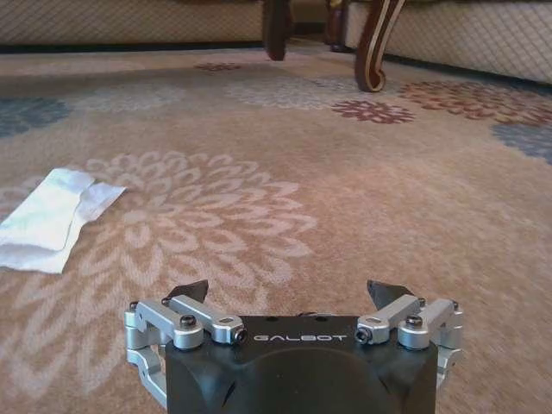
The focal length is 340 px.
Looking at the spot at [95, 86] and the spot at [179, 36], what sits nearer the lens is the spot at [95, 86].
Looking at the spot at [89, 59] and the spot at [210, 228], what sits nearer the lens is the spot at [210, 228].
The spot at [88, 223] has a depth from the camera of 0.410 m.
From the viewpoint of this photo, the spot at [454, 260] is 0.368 m away.
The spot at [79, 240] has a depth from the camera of 0.383 m.
